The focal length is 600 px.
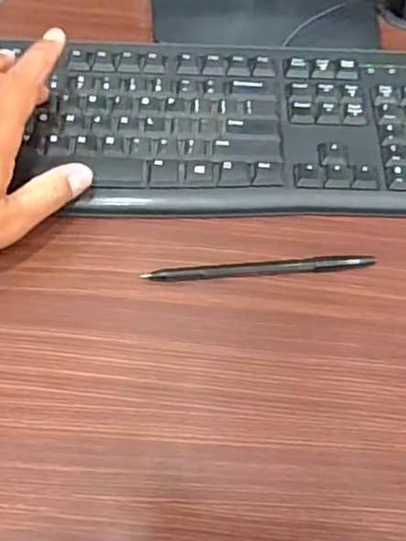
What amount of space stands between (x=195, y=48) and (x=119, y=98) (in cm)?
7.8

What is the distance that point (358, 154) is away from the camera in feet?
1.412

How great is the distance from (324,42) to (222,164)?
16.5 centimetres

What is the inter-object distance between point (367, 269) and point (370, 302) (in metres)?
0.024

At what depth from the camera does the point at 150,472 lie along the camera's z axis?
1.066 ft

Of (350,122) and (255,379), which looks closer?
(255,379)

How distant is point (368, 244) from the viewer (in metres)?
0.409

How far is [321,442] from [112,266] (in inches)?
6.63

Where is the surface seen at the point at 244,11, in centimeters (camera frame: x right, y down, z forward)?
(3.3, -21.5, 51.9)

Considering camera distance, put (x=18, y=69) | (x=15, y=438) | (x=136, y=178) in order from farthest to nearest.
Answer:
(x=136, y=178)
(x=18, y=69)
(x=15, y=438)

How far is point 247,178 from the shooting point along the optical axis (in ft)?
1.372

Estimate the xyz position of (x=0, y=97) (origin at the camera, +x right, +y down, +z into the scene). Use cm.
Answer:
(-12.0, -10.2, 35.9)

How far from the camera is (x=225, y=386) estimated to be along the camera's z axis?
354 millimetres

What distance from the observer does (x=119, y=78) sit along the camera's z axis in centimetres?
45.2

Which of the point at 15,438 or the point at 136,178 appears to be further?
the point at 136,178

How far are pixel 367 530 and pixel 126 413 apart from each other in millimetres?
145

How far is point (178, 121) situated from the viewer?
435mm

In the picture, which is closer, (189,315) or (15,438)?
(15,438)

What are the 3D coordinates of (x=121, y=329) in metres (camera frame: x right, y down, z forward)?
(-0.050, 0.037, 0.366)

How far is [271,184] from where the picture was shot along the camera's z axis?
1.379 feet

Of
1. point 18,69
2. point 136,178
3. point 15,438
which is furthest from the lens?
point 136,178

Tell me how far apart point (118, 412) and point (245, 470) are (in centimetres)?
7.9

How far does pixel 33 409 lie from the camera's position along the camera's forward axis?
33.7cm
